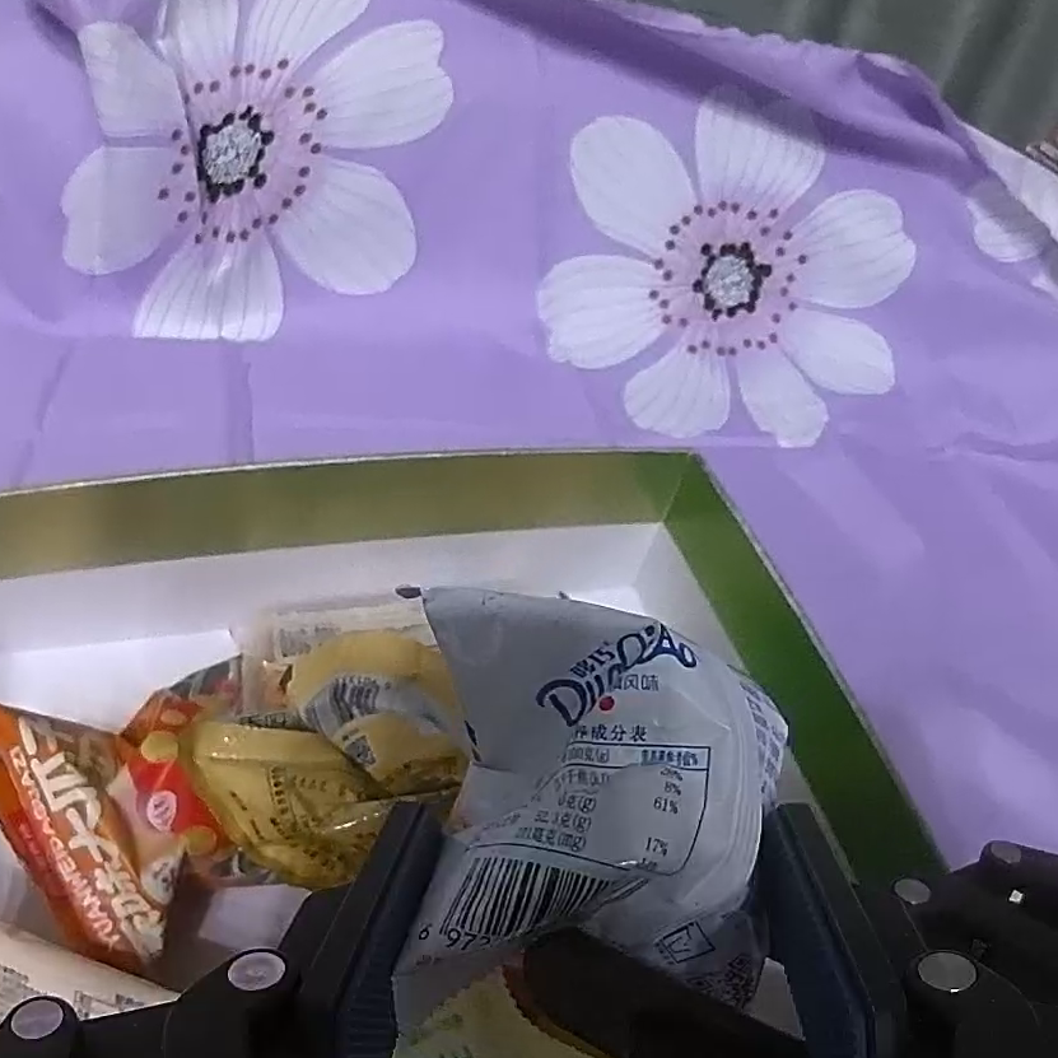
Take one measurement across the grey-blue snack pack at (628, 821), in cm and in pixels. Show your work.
Physical size ≈ 4.4 cm
Endpoints: (459, 809), (759, 832)
Size in the image = sqrt((759 - 459)^2 + (832 - 809)^2) = 301 px
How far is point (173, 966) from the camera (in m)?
0.17
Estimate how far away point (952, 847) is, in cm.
26.6
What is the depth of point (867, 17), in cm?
72.9
